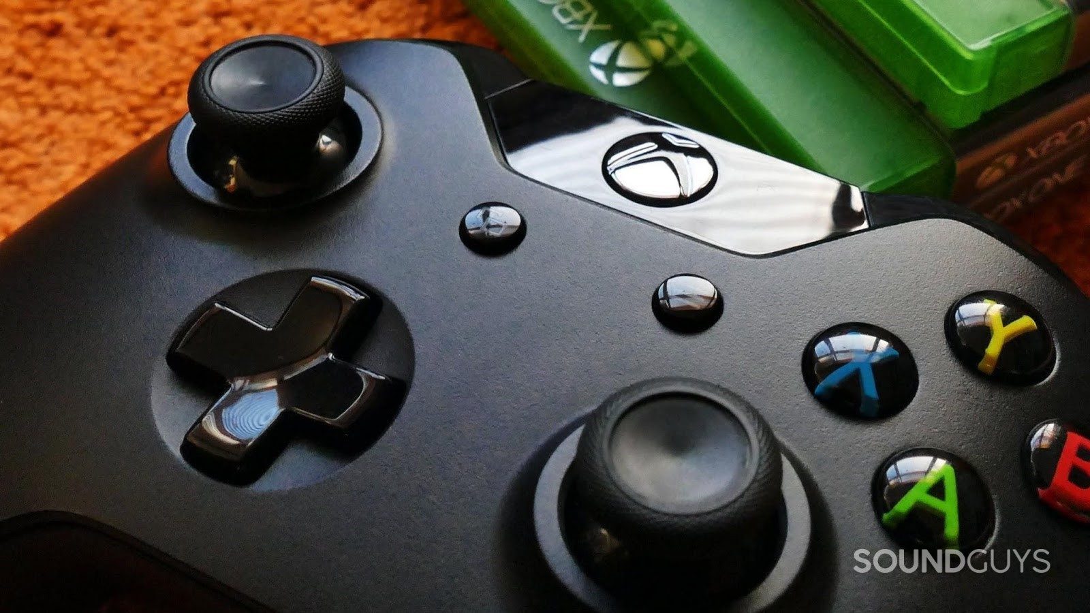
grip width for the right analog stick near x=681, y=488: 18 mm
breadth of the small round glossy button near x=933, y=500: 12 mm
camera-to-blue x letter near x=864, y=376 distance: 158 mm
